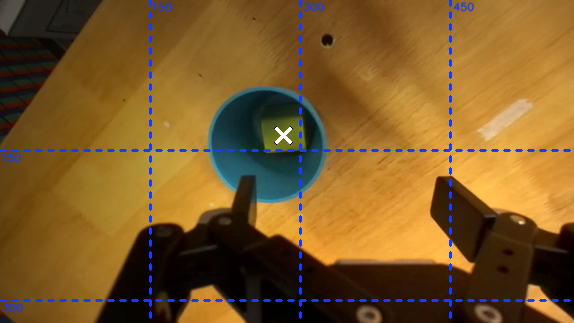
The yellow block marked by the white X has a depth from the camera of 25.9 centimeters.
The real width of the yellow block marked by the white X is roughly 3.5 centimeters.
